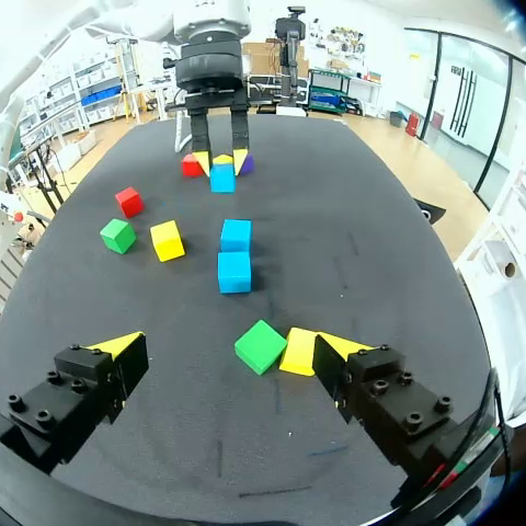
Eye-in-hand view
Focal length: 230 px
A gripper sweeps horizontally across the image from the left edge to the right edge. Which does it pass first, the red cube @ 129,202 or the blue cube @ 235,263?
The red cube.
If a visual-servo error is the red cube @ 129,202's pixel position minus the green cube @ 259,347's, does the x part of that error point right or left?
Left.
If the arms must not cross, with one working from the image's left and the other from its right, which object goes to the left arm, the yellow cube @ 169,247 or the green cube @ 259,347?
The yellow cube.
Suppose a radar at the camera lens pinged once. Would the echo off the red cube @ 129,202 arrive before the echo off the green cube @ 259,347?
No.
